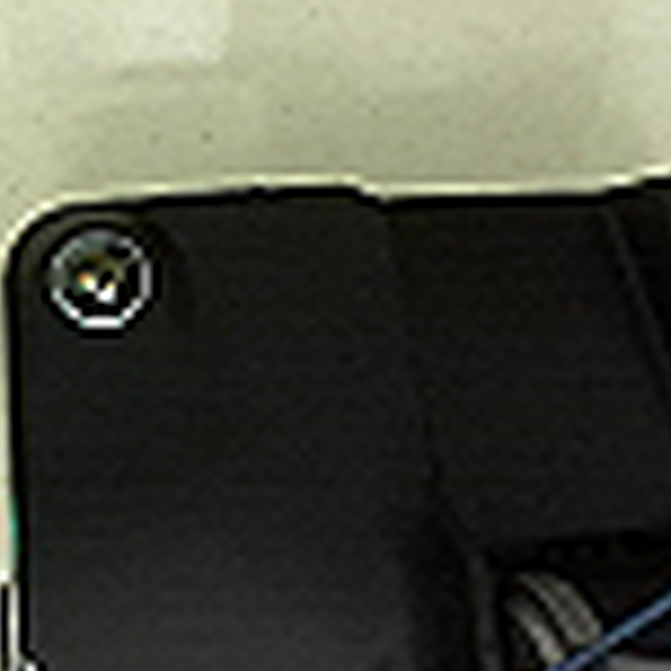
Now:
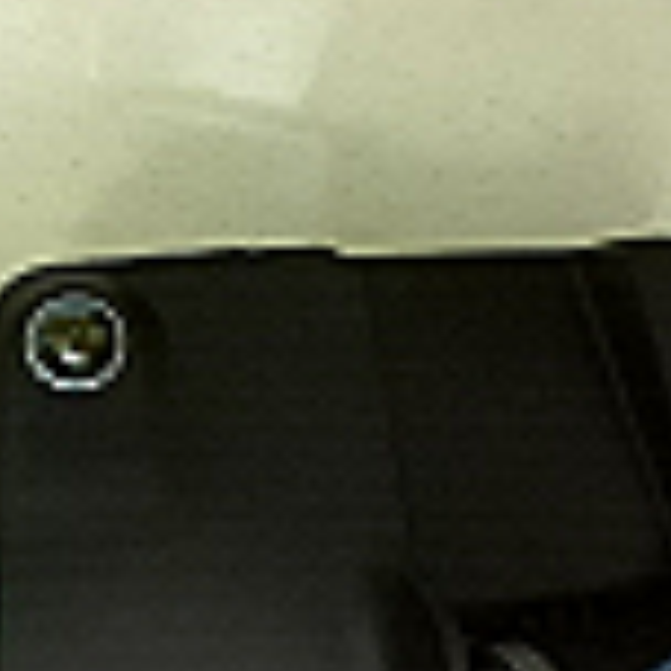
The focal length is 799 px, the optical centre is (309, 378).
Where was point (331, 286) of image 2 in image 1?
[355, 225]
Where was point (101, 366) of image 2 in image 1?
[128, 303]
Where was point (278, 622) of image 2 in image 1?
[304, 556]
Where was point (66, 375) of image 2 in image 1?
[93, 313]
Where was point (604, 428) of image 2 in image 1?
[638, 371]
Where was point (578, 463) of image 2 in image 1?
[610, 406]
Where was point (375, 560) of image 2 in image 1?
[402, 497]
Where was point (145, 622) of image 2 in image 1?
[173, 555]
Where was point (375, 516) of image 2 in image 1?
[402, 453]
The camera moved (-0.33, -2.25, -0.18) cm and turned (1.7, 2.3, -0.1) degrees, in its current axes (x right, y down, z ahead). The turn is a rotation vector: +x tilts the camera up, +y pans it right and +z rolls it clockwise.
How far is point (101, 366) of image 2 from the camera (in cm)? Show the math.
In image 1: (128, 303)
Lens distortion: small
With the camera's turn undone = (128, 303) rotated by (-1.7, -2.3, 0.1) degrees = (95, 326)
Disparity in y = 326 − 366 = -40 px
Pixels from centre = 326 − 378 = -52 px
Depth = (focal length × move down − pixels from centre × move ahead) / disparity = (799 × (-2.25) − (-52) × (-0.18)) / (-40) = (-1797.75 − 9.36) / (-40) = -1807.11 / (-40) = 45.2 cm
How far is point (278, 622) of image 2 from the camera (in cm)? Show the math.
In image 1: (304, 556)
Lens distortion: small
With the camera's turn undone = (304, 556) rotated by (-1.7, -2.3, 0.1) degrees = (271, 581)
Disparity in y = 581 − 622 = -41 px
Pixels from centre = 581 − 378 = 203 px
Depth = (focal length × move down − pixels from centre × move ahead) / disparity = (799 × (-2.25) − 203 × (-0.18)) / (-41) = (-1797.75 − (-36.54)) / (-41) = -1761.21 / (-41) = 43.0 cm
